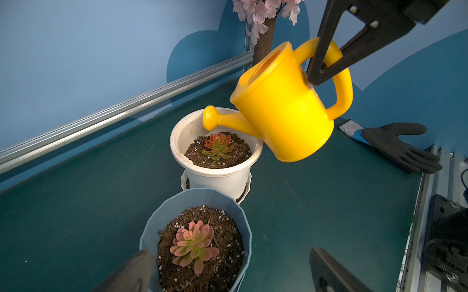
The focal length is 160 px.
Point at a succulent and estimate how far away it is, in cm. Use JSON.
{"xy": [192, 240], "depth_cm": 22.2}
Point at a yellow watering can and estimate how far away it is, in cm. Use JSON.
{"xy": [283, 114], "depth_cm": 19.4}
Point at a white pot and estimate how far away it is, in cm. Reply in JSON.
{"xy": [228, 179], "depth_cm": 26.8}
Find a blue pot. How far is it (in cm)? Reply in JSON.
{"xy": [194, 197], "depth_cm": 25.4}
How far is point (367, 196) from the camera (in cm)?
38.9
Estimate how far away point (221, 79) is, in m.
0.69
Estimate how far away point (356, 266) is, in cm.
29.9
